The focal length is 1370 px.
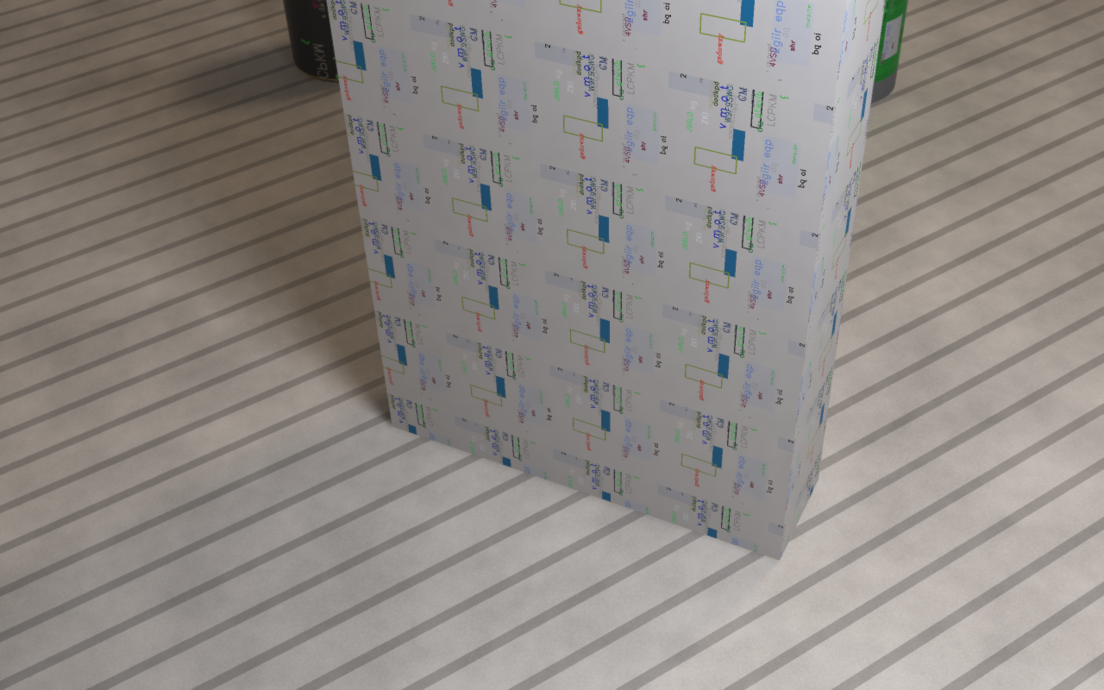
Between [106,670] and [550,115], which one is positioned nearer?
[550,115]

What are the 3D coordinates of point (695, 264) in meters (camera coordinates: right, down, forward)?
(0.055, -0.031, 0.521)

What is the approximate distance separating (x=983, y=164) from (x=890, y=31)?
103 mm

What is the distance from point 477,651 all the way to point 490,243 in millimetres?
170

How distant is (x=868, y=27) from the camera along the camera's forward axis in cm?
46.5

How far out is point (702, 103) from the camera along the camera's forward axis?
474 millimetres

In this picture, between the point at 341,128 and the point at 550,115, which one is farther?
the point at 341,128

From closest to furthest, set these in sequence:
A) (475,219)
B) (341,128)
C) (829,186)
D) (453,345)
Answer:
(829,186) < (475,219) < (453,345) < (341,128)

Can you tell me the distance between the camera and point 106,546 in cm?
62.4

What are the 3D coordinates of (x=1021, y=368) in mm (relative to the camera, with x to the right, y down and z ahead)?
(237, 12, 693)

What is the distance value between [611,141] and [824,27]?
9.7 cm

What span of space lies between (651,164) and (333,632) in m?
0.24

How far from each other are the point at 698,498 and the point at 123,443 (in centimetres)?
28.4

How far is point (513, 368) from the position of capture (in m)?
0.61

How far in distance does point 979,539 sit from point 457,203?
0.903ft

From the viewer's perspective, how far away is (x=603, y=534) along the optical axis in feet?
2.03

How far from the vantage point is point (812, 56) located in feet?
1.46

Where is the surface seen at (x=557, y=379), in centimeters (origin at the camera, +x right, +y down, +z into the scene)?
(0.2, 1.5, 59.8)

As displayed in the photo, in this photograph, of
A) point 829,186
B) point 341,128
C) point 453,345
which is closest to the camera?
point 829,186

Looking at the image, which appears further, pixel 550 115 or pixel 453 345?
pixel 453 345

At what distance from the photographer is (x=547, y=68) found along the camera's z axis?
1.626 feet

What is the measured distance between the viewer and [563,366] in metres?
0.59

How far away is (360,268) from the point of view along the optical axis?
30.40 inches
